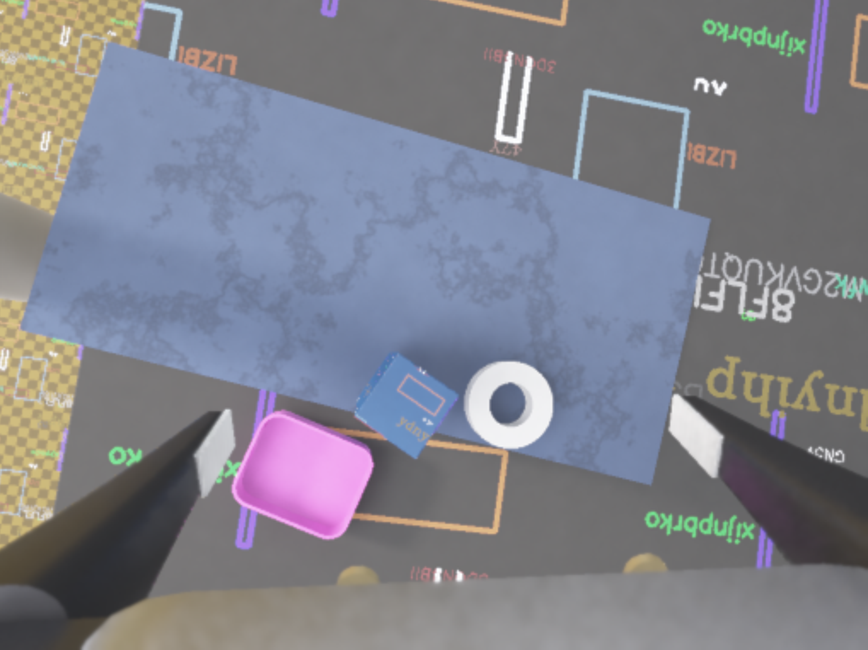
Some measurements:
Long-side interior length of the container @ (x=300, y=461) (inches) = 3.1
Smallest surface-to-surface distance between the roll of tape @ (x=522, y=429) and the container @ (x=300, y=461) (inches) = 2.9
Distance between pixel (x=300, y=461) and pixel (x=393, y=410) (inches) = 5.6
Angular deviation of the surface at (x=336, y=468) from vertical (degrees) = 90
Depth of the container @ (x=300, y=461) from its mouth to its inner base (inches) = 0.8
